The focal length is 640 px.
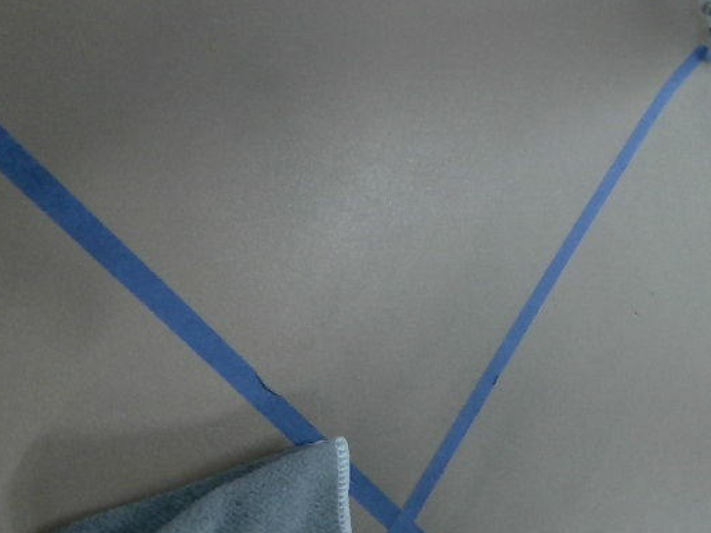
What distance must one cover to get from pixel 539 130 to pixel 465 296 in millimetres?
99

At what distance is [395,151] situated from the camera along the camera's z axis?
0.28 meters

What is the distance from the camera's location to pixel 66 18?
0.668ft

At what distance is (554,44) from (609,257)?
12.3 centimetres

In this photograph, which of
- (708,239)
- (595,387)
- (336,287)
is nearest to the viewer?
(336,287)

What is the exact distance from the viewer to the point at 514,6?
0.32 metres

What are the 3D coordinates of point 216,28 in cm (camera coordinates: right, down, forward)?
(-5.1, -8.7, 23.1)

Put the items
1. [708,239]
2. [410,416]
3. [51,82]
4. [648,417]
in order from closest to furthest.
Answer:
[51,82], [410,416], [648,417], [708,239]

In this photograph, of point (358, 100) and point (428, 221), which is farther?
point (428, 221)

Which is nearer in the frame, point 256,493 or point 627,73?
point 256,493

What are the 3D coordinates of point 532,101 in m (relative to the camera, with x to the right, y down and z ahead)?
(0.091, -0.085, 0.327)

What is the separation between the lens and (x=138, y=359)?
21.9 cm

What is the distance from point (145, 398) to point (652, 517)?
0.33 m

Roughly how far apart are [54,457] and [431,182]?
0.605 feet

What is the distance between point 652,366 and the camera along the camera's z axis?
1.291 ft

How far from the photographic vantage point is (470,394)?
30.7 cm

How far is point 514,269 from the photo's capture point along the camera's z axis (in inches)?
12.69

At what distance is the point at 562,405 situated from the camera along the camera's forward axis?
1.135 ft

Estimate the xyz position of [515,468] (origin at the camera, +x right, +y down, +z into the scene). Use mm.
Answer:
(81, 103, 327)

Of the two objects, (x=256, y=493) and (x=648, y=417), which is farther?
(x=648, y=417)

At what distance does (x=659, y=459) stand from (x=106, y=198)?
360 mm

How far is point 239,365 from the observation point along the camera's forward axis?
0.788ft

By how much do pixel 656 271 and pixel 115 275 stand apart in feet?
1.05
